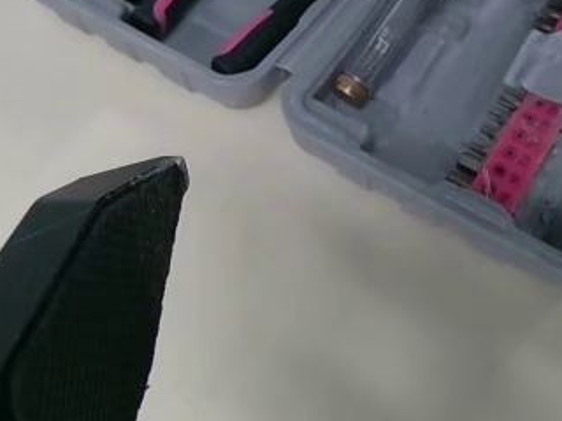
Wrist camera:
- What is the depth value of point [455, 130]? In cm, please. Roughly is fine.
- Somewhere near 23 centimetres.
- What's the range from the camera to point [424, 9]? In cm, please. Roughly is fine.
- Looks like 26 centimetres.
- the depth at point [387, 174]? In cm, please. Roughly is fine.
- It's 22 centimetres away.
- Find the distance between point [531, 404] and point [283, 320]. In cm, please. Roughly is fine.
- The distance is about 8 centimetres.
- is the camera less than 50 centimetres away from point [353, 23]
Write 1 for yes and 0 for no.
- 1
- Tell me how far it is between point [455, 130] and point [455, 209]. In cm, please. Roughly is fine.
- About 4 centimetres apart.
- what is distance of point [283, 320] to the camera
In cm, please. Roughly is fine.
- That's 21 centimetres.
